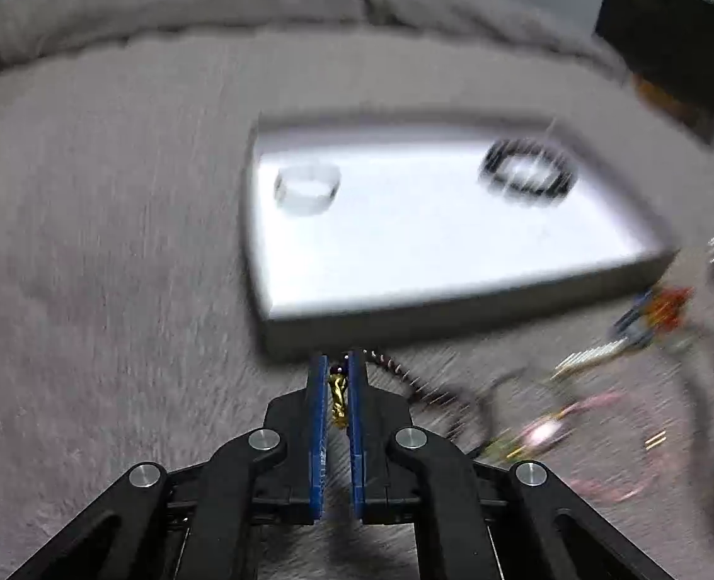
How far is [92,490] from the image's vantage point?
0.385 feet

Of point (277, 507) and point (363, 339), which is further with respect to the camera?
point (363, 339)

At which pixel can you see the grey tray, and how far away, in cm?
(466, 316), 18.6 cm

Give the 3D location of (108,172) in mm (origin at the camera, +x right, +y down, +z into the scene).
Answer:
(-206, -95, 263)

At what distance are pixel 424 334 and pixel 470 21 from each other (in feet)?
2.503

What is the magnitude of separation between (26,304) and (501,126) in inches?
15.99

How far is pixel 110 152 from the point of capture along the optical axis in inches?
11.04

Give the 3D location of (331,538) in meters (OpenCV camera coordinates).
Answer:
(-0.008, 0.093, 0.123)

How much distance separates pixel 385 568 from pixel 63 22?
2.988 ft

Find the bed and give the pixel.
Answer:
(56, 294)

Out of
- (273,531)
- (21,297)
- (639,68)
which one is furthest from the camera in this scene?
(639,68)

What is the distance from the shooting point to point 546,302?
20.0 centimetres

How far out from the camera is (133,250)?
21.4cm

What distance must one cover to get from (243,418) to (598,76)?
3.271ft

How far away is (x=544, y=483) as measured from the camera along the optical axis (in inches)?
2.59

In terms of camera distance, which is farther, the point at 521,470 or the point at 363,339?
the point at 363,339

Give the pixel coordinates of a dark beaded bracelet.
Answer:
[390,364]

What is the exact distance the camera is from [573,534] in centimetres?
5.4

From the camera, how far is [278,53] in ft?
1.556

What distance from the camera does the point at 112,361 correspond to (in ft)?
0.541
